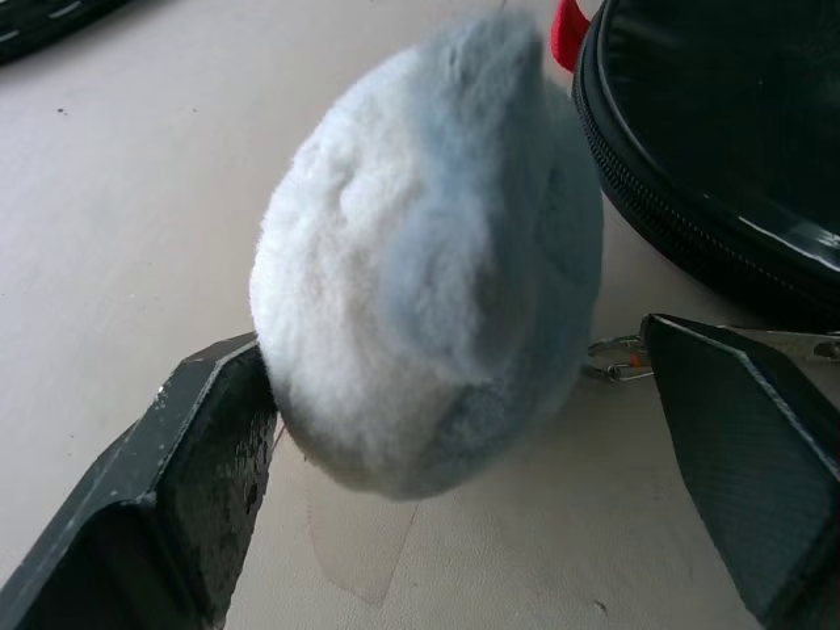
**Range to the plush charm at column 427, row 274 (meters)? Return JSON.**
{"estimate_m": 0.058}

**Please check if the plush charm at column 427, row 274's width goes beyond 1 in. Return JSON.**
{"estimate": true}

